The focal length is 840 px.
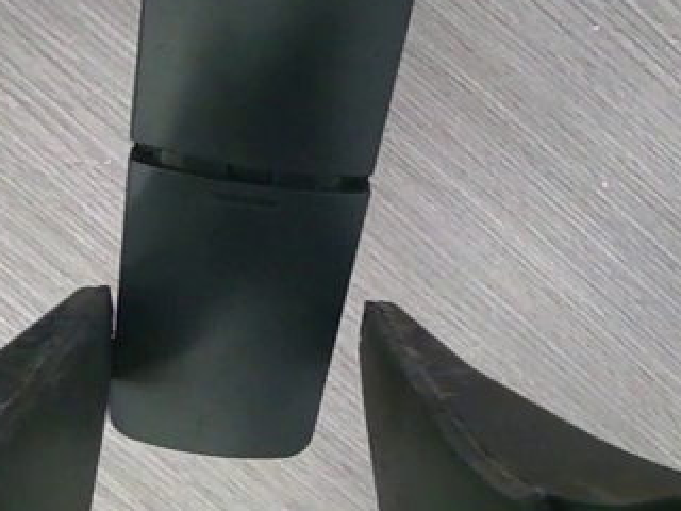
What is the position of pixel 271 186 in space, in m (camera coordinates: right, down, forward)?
(-0.011, -0.011, 0.126)

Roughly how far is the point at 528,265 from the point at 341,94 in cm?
19.4

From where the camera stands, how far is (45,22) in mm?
272

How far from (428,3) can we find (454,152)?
0.167ft

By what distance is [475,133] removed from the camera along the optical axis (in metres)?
0.289

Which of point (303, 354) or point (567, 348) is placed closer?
point (303, 354)

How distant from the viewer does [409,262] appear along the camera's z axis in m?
0.299

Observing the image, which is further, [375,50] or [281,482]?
[281,482]

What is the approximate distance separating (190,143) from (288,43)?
0.068 ft

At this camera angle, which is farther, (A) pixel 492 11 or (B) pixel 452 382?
(A) pixel 492 11

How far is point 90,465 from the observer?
12.3cm

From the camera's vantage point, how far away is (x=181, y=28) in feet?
0.371

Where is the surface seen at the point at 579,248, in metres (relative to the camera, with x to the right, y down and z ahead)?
(0.083, -0.003, 0.301)

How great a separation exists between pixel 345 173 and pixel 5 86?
0.195 m

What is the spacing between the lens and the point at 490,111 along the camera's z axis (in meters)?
0.288

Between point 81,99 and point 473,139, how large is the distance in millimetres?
136

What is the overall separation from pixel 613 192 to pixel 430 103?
71 mm

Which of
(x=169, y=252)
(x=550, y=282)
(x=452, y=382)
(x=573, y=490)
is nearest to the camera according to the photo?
(x=573, y=490)

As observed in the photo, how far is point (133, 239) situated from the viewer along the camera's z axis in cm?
12.8

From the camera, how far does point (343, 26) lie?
116mm

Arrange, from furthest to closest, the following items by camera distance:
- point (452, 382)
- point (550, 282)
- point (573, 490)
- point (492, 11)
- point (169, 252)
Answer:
1. point (550, 282)
2. point (492, 11)
3. point (169, 252)
4. point (452, 382)
5. point (573, 490)

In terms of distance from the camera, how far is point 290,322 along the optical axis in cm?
13.8

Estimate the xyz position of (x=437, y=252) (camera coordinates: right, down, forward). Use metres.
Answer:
(0.033, -0.002, 0.298)
